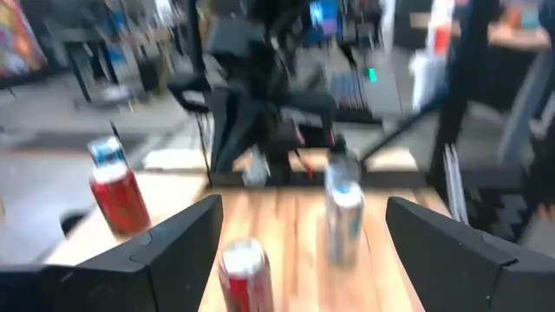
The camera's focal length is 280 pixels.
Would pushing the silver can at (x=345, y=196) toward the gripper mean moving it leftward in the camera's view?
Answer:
yes
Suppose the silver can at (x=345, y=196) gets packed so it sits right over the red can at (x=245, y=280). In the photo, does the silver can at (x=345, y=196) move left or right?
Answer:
left
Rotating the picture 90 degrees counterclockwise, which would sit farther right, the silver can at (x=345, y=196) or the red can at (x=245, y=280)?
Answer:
the red can
